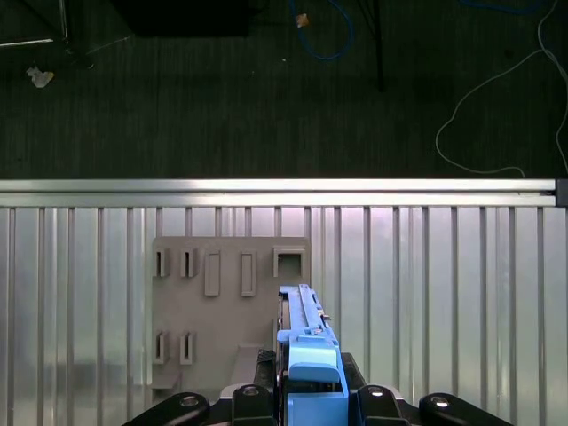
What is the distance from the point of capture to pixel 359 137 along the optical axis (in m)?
1.31

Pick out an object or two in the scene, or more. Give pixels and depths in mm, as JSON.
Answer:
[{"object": "grey slotted fixture plate", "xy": [223, 311], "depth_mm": 458}, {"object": "ribbed aluminium counter", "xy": [444, 294], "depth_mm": 475}]

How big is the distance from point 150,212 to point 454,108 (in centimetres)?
124.6

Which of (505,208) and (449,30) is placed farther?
(449,30)

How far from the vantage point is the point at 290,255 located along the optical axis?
1.507ft

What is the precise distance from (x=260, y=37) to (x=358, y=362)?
3.979 feet

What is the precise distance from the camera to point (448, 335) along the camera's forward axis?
0.47m

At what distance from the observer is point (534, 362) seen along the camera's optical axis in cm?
47.6

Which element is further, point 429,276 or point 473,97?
point 473,97

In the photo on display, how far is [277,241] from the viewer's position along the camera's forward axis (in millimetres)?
463

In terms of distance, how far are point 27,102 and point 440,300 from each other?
152.7cm

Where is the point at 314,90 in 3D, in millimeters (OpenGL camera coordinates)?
(113, 471, -1304)

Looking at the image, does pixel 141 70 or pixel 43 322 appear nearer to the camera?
pixel 43 322

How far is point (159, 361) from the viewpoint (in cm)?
43.7

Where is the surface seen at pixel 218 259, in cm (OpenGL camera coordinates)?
(-8.5, -5.4, -45.4)

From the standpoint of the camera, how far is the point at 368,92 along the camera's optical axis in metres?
1.31

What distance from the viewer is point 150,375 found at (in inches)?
18.38

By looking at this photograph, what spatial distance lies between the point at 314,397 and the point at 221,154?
1.25 meters
